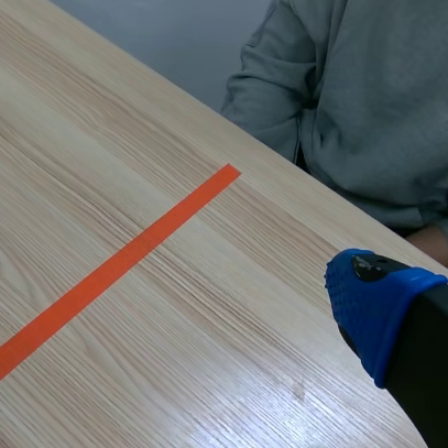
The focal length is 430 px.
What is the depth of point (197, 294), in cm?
37.8
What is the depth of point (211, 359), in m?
0.35
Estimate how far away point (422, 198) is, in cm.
65.6
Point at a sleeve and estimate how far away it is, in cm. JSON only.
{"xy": [269, 91], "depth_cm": 69.6}
